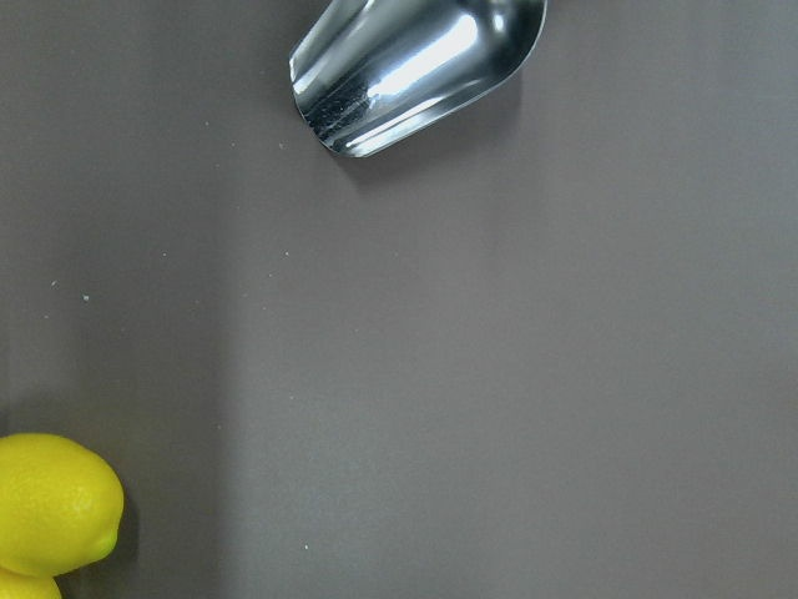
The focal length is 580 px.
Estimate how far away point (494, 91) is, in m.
0.349
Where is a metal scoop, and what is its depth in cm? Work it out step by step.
Position in the image: (410, 69)
Edge pixels: (289, 78), (508, 78)
Span in the image = 508 - 289 = 219 px
Actual span: about 12.2 cm
Distance from the camera = focal length * actual span / span in the image = 580 * 12.2 / 219 = 32.3 cm
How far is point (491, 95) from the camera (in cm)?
34.9
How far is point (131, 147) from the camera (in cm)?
33.4
